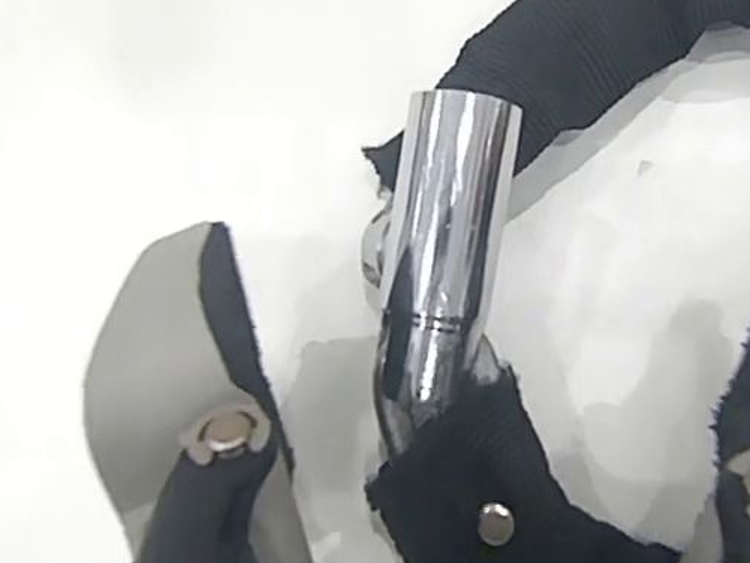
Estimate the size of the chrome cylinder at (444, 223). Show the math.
Actual size ≈ 5.5 cm
Opposite edges: (405, 448), (467, 92)
Apparent size = √((467 - 405)² + (448 - 92)²) = 361 px
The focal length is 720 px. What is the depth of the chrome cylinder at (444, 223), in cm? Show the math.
Distance = focal length × actual size / apparent size = 720 × 5.5 / 361 = 11.0 cm
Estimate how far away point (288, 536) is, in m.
0.082
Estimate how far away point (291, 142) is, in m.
0.155
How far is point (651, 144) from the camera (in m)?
0.148
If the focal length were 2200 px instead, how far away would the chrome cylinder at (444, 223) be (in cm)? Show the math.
Distance = focal length × actual size / apparent size = 2200 × 5.5 / 361 = 33.5 cm
